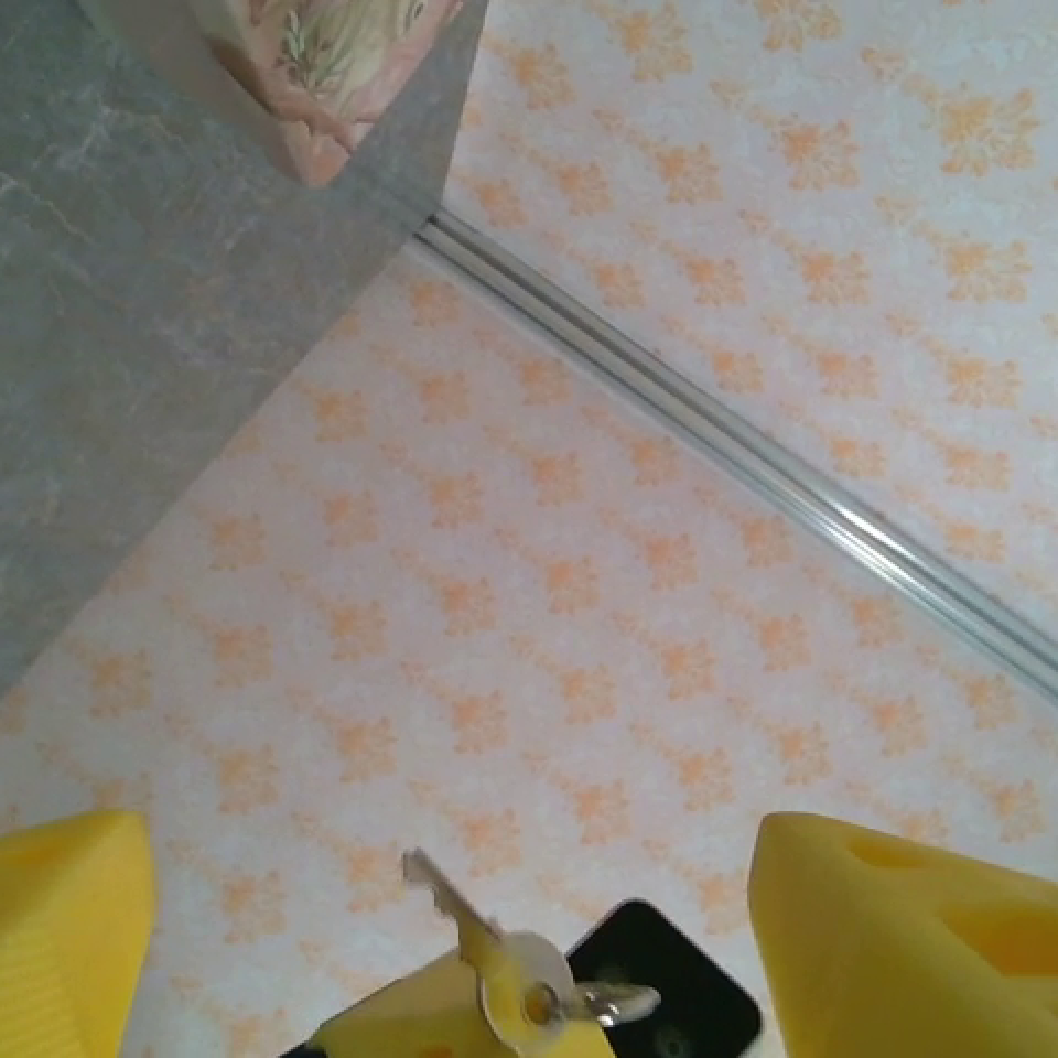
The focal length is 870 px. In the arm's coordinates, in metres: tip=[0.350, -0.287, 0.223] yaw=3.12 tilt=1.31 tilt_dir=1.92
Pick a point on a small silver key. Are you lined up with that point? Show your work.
Small silver key: pixel (505, 970)
Where the gripper would land if lowered straight down: left of the picture
Gap right in the picture ≈ -0.019 m, ignoring height (the point only appears right of the landing spot because of the viewpoint)
Gap up in the picture ≈ -0.030 m
Picture right, in the arm's axes = (cos(yaw), sin(yaw)) = (cos(3.12), sin(3.12)) = (-1.000, 0.022)
Picture up, in the arm's axes = (-sin(yaw), cos(yaw)) = (-0.022, -1.000)
Move = gap right × picture right + gap up × picture up = -0.019 × (-1.000, 0.022) + (-0.030) × (-0.022, -1.000) = (0.020, 0.030) m
Target = tip + move = (0.350, -0.287) + (0.020, 0.030) = (0.370, -0.257) m
Length of the move = √(0.020² + 0.030²) = 0.036 m
Lined up (within 0.02 m)? 0.036 ≥ 0.02, so no
